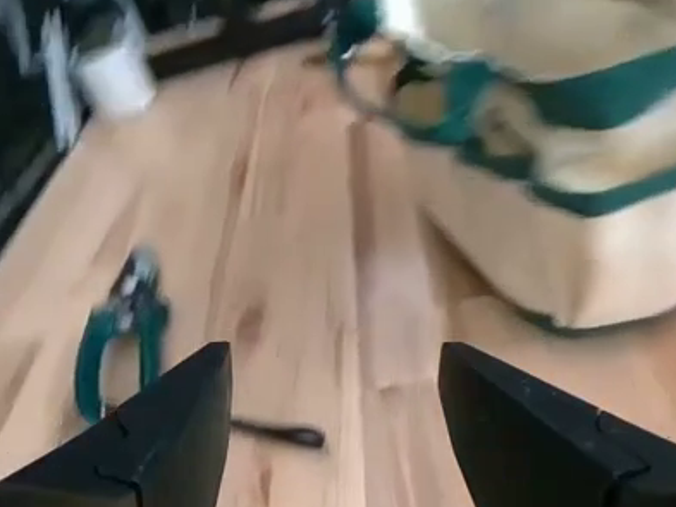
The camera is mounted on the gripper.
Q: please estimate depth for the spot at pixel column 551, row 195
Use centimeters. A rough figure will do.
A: about 21 cm
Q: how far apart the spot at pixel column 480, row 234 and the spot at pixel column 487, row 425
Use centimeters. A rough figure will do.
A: about 20 cm
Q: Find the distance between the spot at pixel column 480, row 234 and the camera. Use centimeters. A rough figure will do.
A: about 28 cm
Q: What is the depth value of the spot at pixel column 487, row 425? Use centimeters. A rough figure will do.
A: about 9 cm
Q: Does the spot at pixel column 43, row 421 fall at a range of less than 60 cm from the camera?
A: yes
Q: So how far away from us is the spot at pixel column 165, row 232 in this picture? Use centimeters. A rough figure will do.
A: about 43 cm
